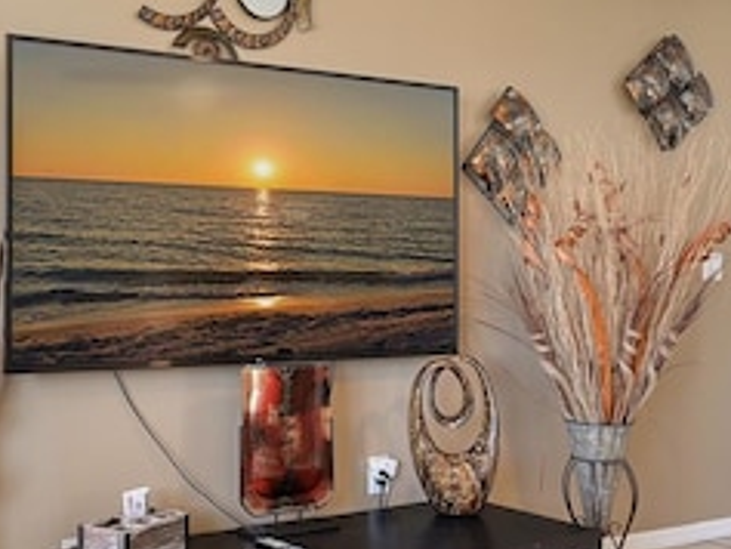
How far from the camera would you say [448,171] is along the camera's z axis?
3557 mm

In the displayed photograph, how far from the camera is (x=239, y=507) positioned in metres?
3.00

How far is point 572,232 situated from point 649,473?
128 cm

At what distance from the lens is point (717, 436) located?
179 inches

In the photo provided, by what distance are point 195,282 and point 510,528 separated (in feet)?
4.05

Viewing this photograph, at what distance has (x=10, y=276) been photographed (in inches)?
99.1

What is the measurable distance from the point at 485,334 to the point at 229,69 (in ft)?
4.72

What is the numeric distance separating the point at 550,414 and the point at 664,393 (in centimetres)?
64

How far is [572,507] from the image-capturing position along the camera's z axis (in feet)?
12.5

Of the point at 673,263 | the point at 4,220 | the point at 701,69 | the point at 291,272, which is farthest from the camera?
the point at 701,69

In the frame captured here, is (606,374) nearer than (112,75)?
No

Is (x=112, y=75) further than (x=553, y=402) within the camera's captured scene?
No

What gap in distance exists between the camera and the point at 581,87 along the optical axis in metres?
4.06

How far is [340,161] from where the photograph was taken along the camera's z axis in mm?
3256

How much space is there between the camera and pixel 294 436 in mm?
2941

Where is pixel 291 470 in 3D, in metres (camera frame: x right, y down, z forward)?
(-0.24, 0.60, 2.94)

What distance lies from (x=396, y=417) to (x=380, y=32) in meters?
1.35

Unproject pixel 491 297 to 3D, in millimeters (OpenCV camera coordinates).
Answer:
(439, 87, 3773)

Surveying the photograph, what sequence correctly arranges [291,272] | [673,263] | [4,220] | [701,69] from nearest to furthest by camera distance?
[4,220], [291,272], [673,263], [701,69]

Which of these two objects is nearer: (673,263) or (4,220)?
(4,220)

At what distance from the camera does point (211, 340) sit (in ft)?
9.60

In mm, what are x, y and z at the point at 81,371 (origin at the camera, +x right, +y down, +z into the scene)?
(-824, 285, 2667)

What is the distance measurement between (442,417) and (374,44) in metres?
1.30
